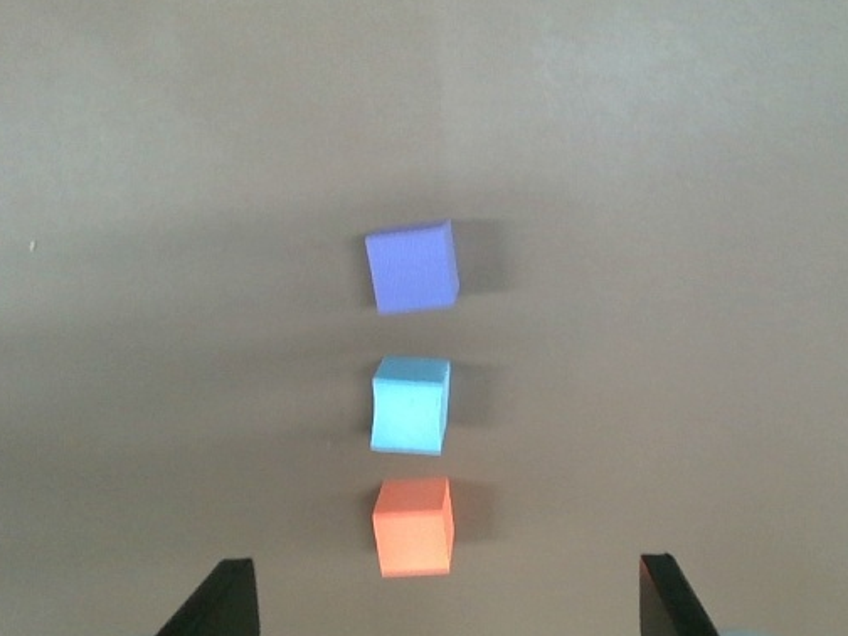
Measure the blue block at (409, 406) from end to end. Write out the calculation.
Actual size ≈ 8.2 cm
Edges: (407, 451), (412, 357)
Size in the image = √((412 - 407)² + (451 - 357)²) = 94 px
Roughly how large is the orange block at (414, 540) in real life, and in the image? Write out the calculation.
Actual size ≈ 8.3 cm
Edges: (411, 480), (416, 574)
Size in the image = √((416 - 411)² + (574 - 480)²) = 94 px
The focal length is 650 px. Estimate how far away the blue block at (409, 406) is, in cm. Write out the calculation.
Depth = focal length · actual size / size in the image = 650 · 8.2 / 94 = 56.7 cm
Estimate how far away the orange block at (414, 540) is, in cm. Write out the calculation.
Depth = focal length · actual size / size in the image = 650 · 8.3 / 94 = 57.4 cm
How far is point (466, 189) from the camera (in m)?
0.537
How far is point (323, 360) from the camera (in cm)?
58.6
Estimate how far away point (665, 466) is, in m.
0.604
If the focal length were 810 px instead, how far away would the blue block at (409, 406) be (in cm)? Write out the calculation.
Depth = focal length · actual size / size in the image = 810 · 8.2 / 94 = 70.7 cm
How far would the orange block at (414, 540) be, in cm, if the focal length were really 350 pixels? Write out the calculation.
Depth = focal length · actual size / size in the image = 350 · 8.3 / 94 = 30.9 cm
